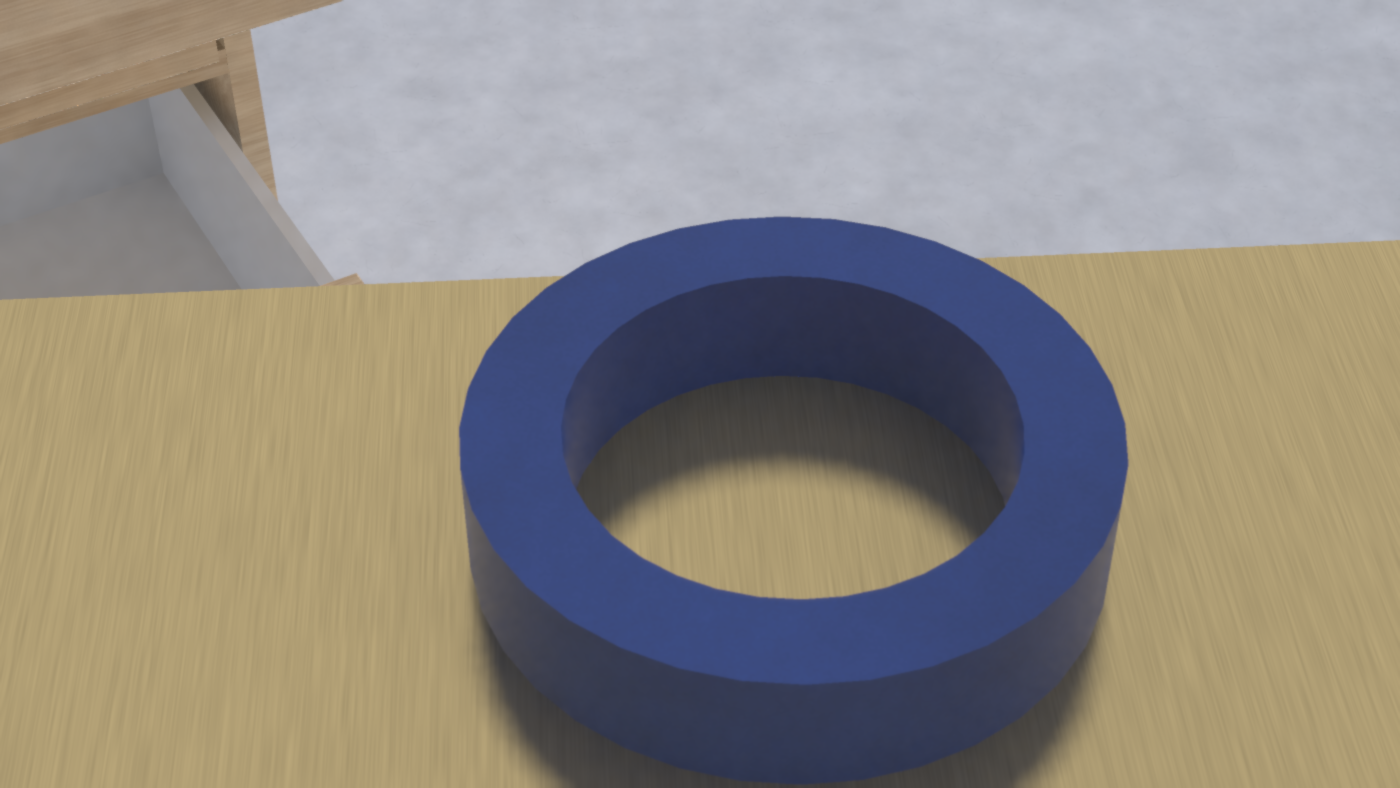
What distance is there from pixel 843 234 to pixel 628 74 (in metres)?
1.598

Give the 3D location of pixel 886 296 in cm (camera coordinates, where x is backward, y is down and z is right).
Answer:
(-40.1, -1.7, 3.3)

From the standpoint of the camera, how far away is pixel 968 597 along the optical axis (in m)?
0.348

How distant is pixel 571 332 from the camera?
1.289 feet

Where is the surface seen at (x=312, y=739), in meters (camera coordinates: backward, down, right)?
(-0.359, 0.054, -0.061)

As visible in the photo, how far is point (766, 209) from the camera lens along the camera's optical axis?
6.074ft

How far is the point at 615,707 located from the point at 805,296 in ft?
0.298

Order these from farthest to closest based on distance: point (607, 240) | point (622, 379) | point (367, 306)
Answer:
point (607, 240) > point (367, 306) > point (622, 379)

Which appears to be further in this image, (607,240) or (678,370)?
(607,240)

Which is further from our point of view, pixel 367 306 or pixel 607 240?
pixel 607 240

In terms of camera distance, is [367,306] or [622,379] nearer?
[622,379]

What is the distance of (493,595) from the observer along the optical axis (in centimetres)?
36.6

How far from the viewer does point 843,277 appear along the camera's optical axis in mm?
403

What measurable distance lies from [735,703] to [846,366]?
0.094 metres

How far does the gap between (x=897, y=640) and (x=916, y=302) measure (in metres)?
0.077

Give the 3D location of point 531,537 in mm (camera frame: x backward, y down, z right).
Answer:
(-358, 22, -26)

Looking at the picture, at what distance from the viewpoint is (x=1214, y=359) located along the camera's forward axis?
0.423 m

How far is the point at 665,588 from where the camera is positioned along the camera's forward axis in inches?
13.77

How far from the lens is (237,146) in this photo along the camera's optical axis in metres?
1.206

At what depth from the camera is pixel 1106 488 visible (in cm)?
36.5

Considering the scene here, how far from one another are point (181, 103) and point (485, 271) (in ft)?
1.828

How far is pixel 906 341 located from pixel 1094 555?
0.216 feet

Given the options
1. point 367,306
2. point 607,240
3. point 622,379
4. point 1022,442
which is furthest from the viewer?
point 607,240
